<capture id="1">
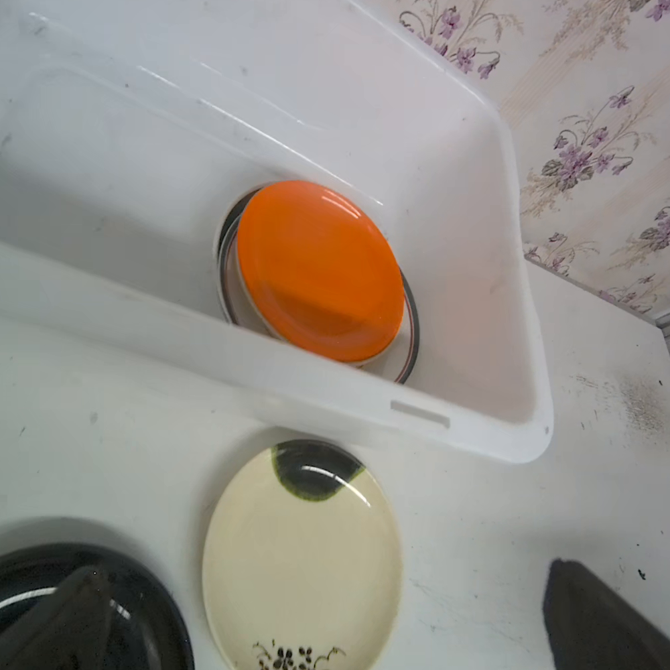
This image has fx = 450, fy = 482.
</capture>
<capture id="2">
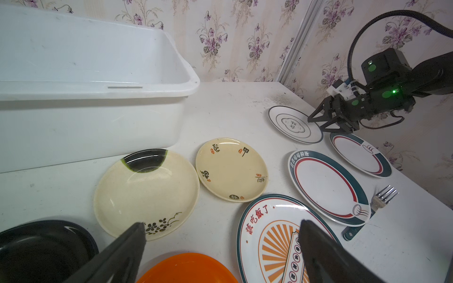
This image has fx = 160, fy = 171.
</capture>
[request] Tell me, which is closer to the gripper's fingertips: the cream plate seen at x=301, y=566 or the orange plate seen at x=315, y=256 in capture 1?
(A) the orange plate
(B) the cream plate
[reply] (B) the cream plate
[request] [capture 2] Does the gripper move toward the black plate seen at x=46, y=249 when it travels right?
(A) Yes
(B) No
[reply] (B) No
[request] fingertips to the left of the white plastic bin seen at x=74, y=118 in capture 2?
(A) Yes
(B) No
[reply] (B) No
